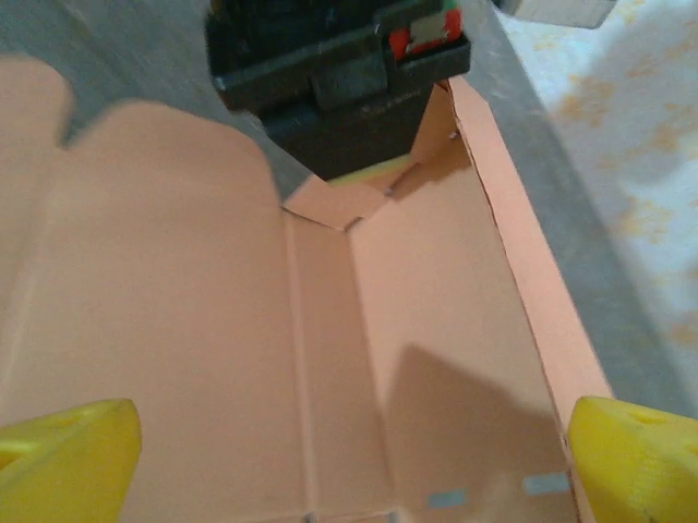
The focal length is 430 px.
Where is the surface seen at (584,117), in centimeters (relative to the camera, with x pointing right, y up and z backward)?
(24.3, 14.8, -44.5)

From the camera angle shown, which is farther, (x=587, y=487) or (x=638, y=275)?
(x=638, y=275)

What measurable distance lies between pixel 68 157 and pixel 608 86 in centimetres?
46.3

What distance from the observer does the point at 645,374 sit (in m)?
0.436

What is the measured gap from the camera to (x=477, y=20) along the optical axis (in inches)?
16.65

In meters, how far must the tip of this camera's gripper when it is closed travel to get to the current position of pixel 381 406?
0.132

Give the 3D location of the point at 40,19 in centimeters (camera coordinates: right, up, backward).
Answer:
(-13.3, 10.2, -18.1)

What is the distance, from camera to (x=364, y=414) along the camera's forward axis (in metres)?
0.216

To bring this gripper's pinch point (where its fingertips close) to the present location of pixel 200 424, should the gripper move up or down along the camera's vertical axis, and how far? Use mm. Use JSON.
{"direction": "down", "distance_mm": 31}

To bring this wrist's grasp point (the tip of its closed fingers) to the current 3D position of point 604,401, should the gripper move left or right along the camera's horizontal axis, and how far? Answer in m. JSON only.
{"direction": "right", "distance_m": 0.051}

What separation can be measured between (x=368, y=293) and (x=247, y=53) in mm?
149

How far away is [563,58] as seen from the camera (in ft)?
1.421

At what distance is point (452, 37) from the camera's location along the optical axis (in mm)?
112

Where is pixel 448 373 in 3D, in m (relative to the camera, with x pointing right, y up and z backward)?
(0.041, -0.049, -0.181)

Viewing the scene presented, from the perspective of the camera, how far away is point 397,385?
0.208 m

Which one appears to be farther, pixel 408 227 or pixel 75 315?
pixel 408 227

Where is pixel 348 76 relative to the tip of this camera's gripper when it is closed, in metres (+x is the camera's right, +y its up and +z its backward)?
(-0.002, 0.083, -0.019)

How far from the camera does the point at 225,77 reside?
0.105m

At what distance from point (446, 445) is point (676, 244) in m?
0.410

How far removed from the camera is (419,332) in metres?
0.198

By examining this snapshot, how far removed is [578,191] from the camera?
0.458 metres

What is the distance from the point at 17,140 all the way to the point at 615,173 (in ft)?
1.644

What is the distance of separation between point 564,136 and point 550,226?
0.432 feet

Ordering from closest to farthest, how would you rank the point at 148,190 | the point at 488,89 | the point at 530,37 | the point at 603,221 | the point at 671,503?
1. the point at 671,503
2. the point at 148,190
3. the point at 488,89
4. the point at 530,37
5. the point at 603,221

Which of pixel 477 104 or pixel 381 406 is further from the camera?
pixel 381 406

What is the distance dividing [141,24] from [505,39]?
379 millimetres

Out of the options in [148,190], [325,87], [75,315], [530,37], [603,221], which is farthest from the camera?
[603,221]
